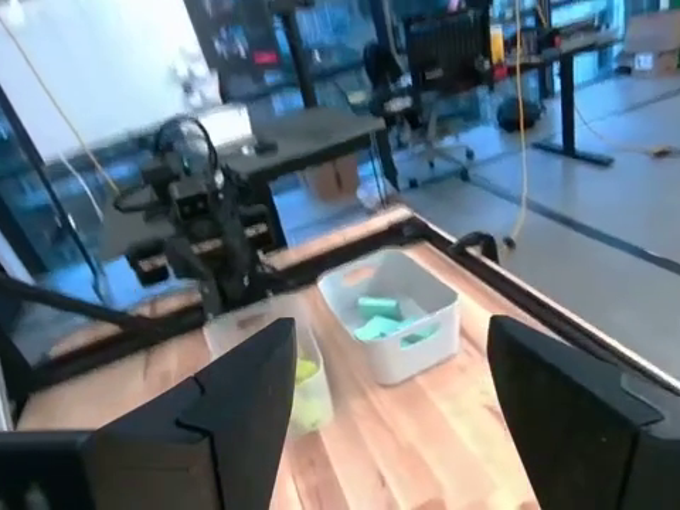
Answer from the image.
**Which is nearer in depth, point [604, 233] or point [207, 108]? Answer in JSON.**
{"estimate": "point [207, 108]"}

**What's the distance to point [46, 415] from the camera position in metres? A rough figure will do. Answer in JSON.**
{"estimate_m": 0.7}

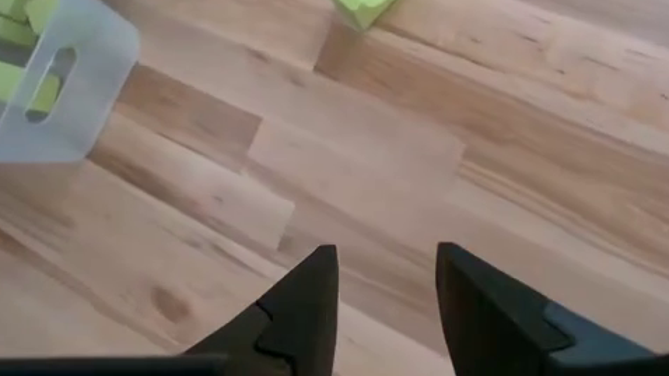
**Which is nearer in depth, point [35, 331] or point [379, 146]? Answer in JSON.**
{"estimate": "point [379, 146]"}

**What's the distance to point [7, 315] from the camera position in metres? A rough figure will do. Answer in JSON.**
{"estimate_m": 0.4}

